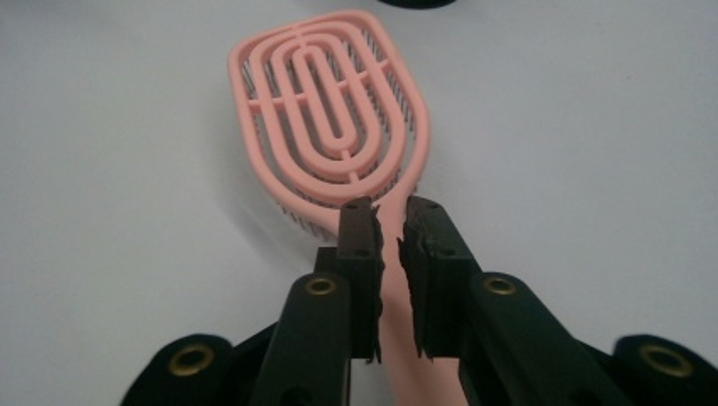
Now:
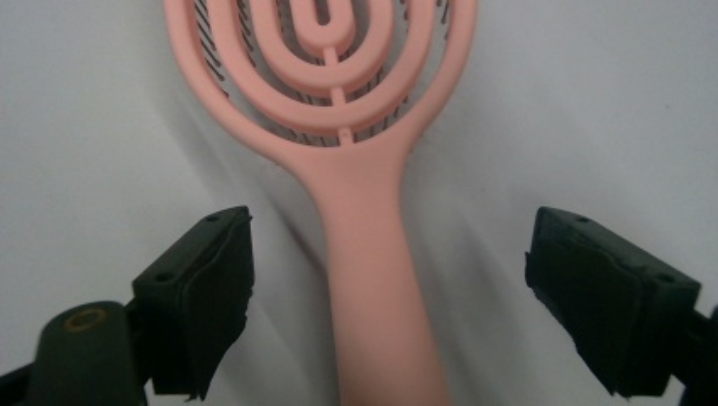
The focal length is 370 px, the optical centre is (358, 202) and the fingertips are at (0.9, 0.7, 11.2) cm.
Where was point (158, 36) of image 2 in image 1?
[222, 164]
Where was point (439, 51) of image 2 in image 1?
[411, 147]
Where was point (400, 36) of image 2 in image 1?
[385, 142]
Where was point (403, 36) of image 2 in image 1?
[388, 142]
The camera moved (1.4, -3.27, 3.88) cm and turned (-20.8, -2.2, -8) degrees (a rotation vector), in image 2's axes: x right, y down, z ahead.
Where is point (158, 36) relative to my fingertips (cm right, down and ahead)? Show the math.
In image 1: (222, 164)
Lens distortion: small
Without the rotation = (222, 164) rotated by (20.8, 2.2, 8) degrees = (240, -3)
Disparity in x = 240 - 158 = 82 px
Pixels from centre = 240 - 358 = -118 px
Depth = (focal length × move right - pixels from centre × move ahead) / disparity = (370 × 1.4 - (-118) × 3.88) / 82 = (518 - (-457.84)) / 82 = 975.84 / 82 = 11.9 cm
Right of the camera = (x - centre x) × depth / focal length = (158 - 358) × 11.9 / 370 = -6.4 cm
Down from the camera = (y - centre y) × depth / focal length = (36 - 202) × 11.9 / 370 = -5.3 cm
Offset = (right, down, depth) - fingertips = (-6.4, -5.3, 11.9) - (0.9, 0.7, 11.2) = (-7.3, -6.0, 0.7) cm
Would closing now pinch that exact spot? no
